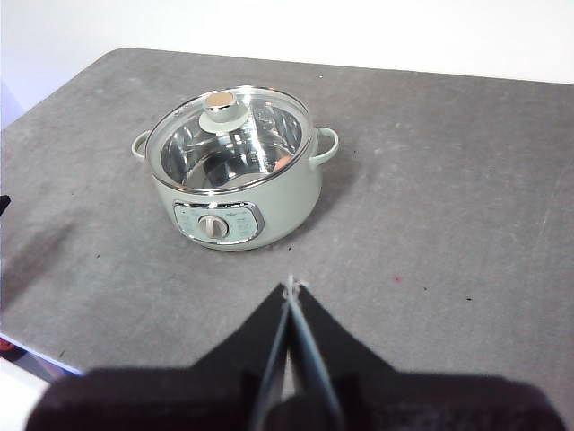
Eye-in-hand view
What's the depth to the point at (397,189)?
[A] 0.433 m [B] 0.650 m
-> [B] 0.650 m
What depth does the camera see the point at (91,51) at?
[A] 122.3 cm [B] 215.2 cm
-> [A] 122.3 cm
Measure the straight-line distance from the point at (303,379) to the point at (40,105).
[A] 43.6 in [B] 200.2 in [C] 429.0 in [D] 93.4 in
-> [A] 43.6 in
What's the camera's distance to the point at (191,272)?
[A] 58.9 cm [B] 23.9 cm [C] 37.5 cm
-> [A] 58.9 cm
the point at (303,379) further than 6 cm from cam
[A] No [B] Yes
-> [B] Yes
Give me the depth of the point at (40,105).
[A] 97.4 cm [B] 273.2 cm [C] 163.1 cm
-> [A] 97.4 cm
